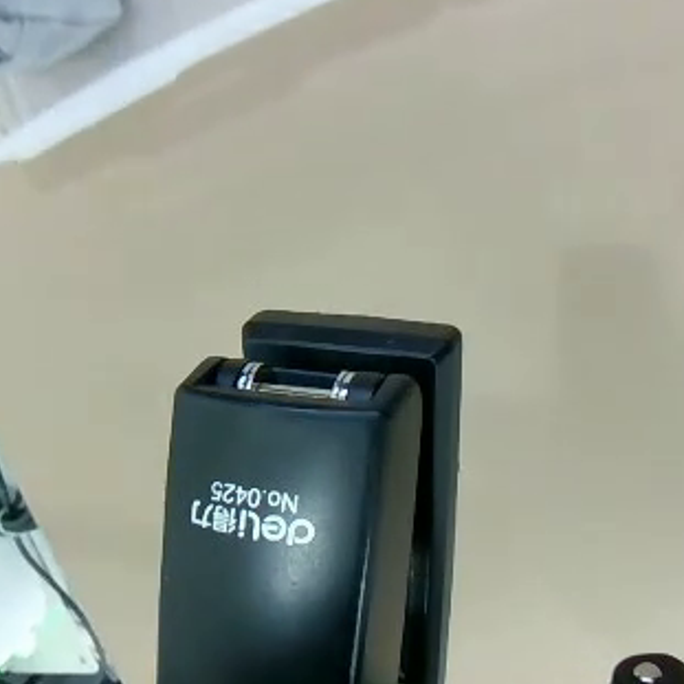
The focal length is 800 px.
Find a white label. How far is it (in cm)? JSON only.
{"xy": [243, 511], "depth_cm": 9.4}
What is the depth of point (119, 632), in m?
0.48
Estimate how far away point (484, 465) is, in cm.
34.0
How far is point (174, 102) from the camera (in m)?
0.33
